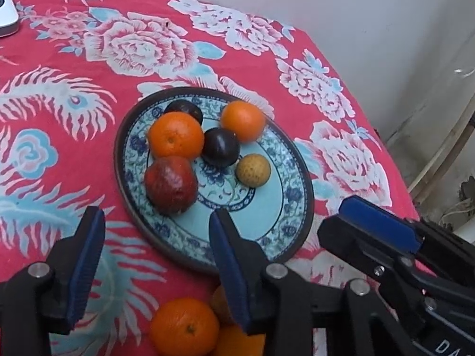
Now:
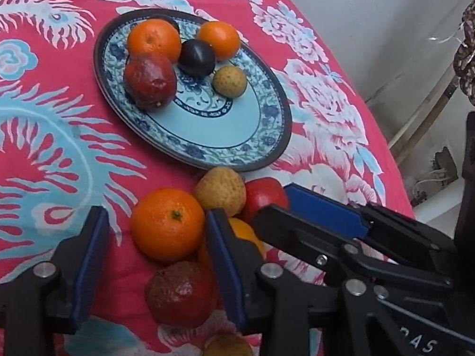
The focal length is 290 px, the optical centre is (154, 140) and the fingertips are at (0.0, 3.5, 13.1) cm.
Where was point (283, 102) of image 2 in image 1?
[306, 183]
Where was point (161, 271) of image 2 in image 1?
out of view
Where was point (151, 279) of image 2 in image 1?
out of view
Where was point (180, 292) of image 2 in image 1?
out of view
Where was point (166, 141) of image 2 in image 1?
[185, 247]
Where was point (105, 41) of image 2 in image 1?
[125, 135]
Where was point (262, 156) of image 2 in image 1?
[281, 251]
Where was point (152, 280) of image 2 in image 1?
out of view
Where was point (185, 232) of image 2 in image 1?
[199, 342]
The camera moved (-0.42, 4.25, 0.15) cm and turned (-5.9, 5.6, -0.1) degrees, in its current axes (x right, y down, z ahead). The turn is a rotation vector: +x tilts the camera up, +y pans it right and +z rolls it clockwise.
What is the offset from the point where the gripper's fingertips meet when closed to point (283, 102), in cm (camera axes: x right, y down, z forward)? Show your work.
Match in image 1: (306, 183)
Lens distortion: too large to triangulate
Estimated depth ≈ 20.7 cm
Right of the camera ≈ 10.0 cm
Down from the camera ≈ -3.0 cm
Offset = (right, down, depth) - fingertips = (10.0, -3.0, 20.7) - (0.0, 3.5, 13.1) = (10.0, -6.5, 7.6) cm
Would the fingertips close on that exact spot? no
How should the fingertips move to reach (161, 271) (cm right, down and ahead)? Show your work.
Match in image 1: out of view, so can't triangulate
Estimated depth ≈ 11.4 cm
Right of the camera ≈ 0.3 cm
Down from the camera ≈ 5.6 cm
Offset = (right, down, depth) - fingertips = (0.3, 5.6, 11.4) - (0.0, 3.5, 13.1) = (0.3, 2.1, -1.7) cm
Would the fingertips close on that exact spot? maybe
